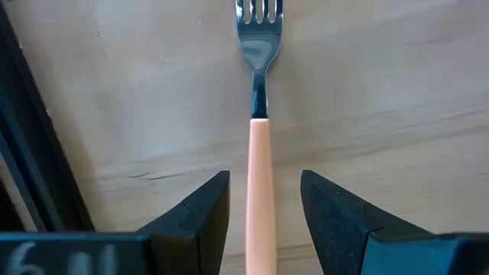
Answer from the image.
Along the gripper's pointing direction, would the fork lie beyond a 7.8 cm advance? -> No
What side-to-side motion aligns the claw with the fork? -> 0.4 cm left
